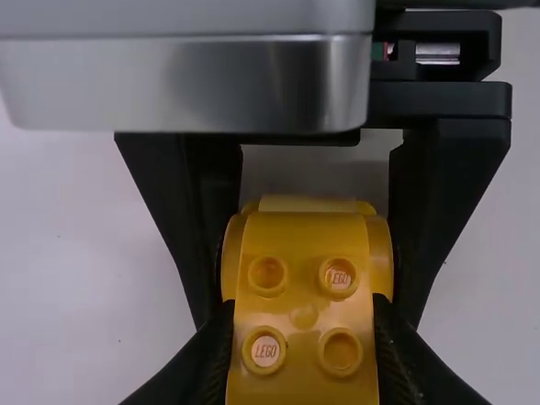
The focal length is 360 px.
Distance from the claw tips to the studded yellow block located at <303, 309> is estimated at 1.4cm.
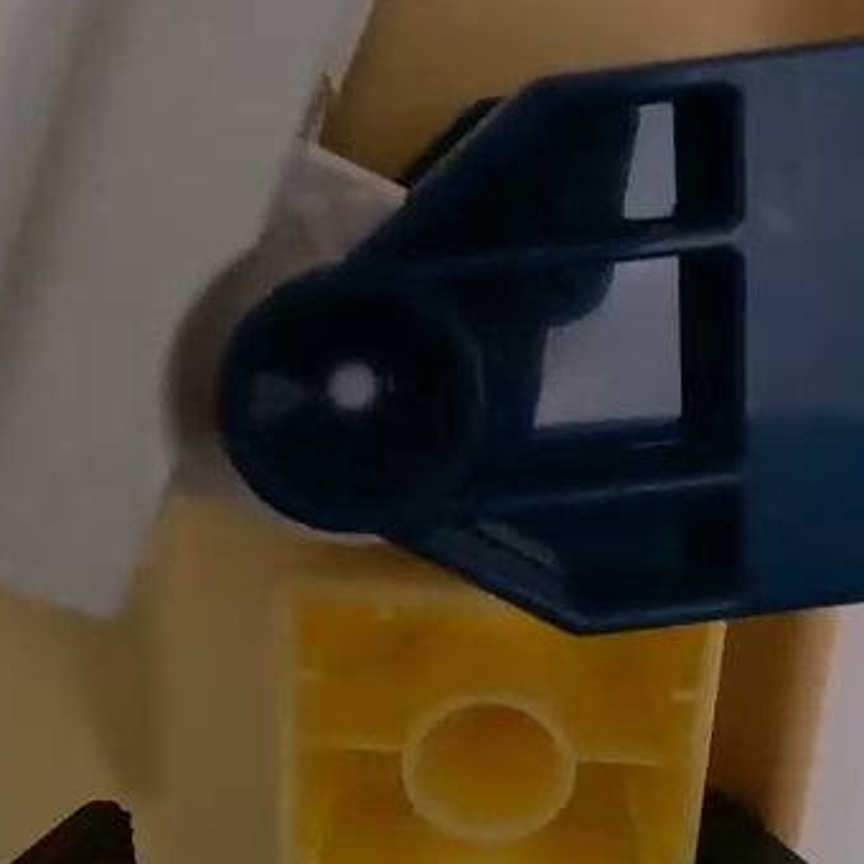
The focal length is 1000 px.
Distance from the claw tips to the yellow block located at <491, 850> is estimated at 1.8cm.
